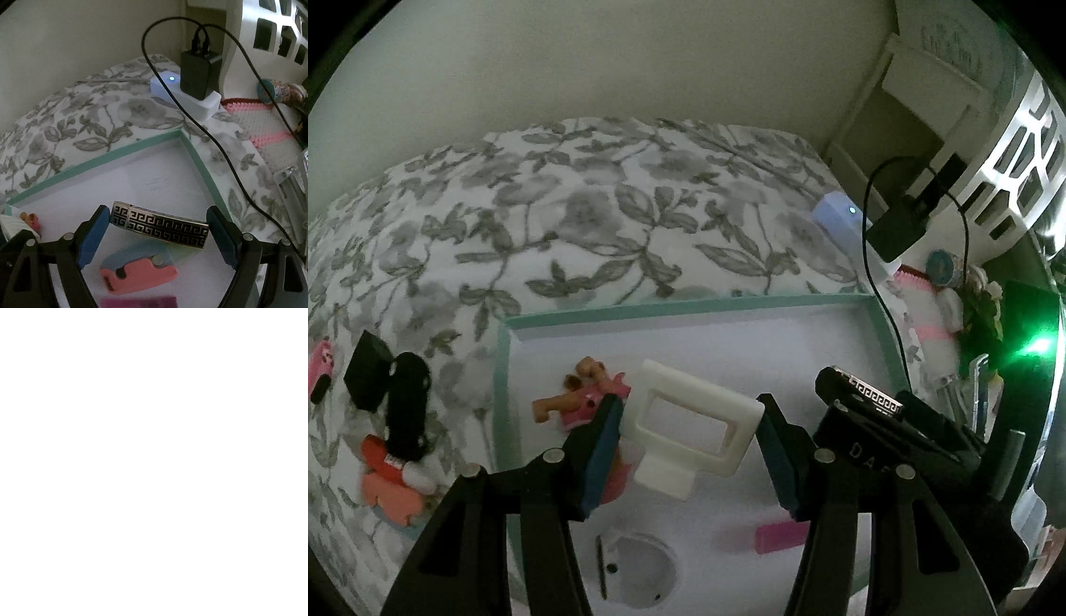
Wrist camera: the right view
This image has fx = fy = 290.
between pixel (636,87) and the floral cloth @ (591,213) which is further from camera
pixel (636,87)
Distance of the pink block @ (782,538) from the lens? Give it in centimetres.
14.5
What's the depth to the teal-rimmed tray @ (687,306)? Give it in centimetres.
18.6
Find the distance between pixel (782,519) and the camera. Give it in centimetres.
16.0
